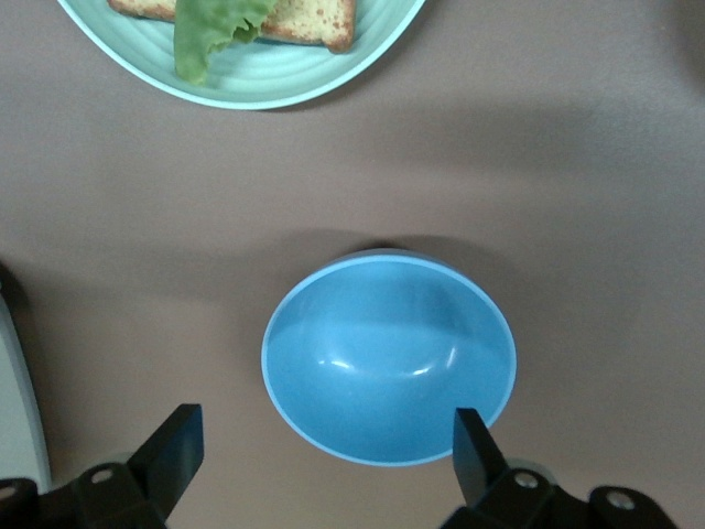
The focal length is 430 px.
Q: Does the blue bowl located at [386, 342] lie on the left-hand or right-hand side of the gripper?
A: Confirmed: right.
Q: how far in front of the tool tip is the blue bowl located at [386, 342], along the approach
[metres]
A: Roughly 0.118 m ahead of the tips.
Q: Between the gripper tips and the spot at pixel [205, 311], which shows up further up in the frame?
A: The spot at pixel [205, 311] is further up in the frame.
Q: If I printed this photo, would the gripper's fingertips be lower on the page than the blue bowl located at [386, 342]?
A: Yes.
